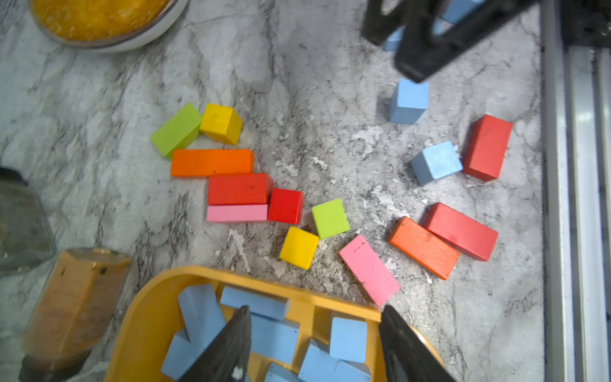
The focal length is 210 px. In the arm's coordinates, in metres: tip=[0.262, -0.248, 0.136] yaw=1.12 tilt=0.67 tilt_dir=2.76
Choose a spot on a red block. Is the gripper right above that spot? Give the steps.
Red block: at (463, 232)
Spot straight below the gripper: (319, 273)
Offset right in the image ≈ 0.137 m
Offset up in the image ≈ 0.038 m
Image right, in the arm's axes = (cos(yaw), sin(yaw)) = (cos(1.12), sin(1.12)) = (0.436, 0.900)
Image up, in the arm's axes = (-sin(yaw), cos(yaw)) = (-0.900, 0.436)
Move = offset right * image right + offset up * image up = 0.137 * (0.436, 0.900) + 0.038 * (-0.900, 0.436) = (0.026, 0.140) m
Goal = tip + move = (0.262, -0.248) + (0.026, 0.140) = (0.288, -0.108) m
Length of the move = sqrt(0.026^2 + 0.140^2) = 0.142 m
Lined up (within 0.02 m)? 0.142 >= 0.02, so no
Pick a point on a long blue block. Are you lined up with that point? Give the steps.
Long blue block: at (264, 305)
Spot straight below the gripper: (319, 273)
Offset right in the image ≈ -0.048 m
Offset up in the image ≈ -0.022 m
Image right, in the arm's axes = (cos(yaw), sin(yaw)) = (cos(1.12), sin(1.12)) = (0.436, 0.900)
Image up, in the arm's axes = (-sin(yaw), cos(yaw)) = (-0.900, 0.436)
Move = offset right * image right + offset up * image up = -0.048 * (0.436, 0.900) + (-0.022) * (-0.900, 0.436) = (-0.001, -0.053) m
Goal = tip + move = (0.262, -0.248) + (-0.001, -0.053) = (0.261, -0.301) m
Length of the move = sqrt((-0.001)^2 + (-0.053)^2) = 0.053 m
Lined up (within 0.02 m)? 0.053 >= 0.02, so no
